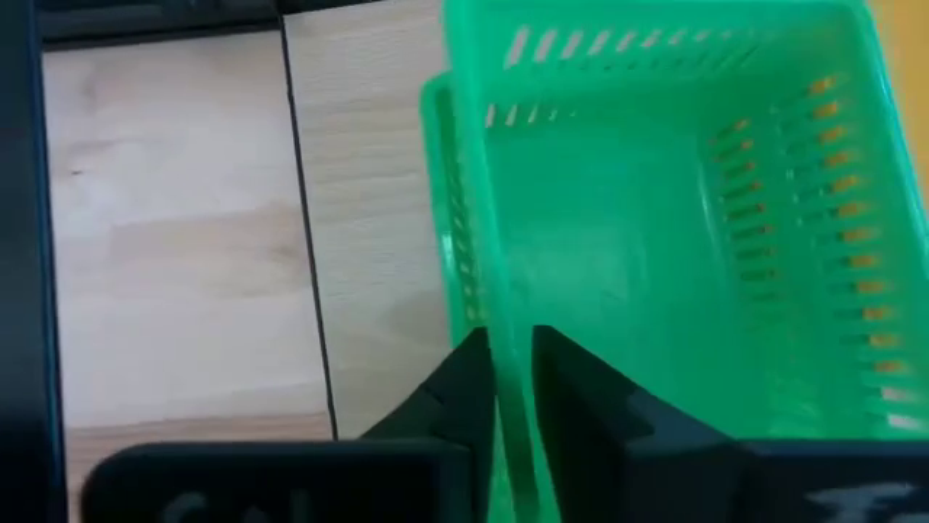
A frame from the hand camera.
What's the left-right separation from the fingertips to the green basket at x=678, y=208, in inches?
right 3.0 inches
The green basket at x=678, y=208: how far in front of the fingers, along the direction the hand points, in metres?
0.093 metres
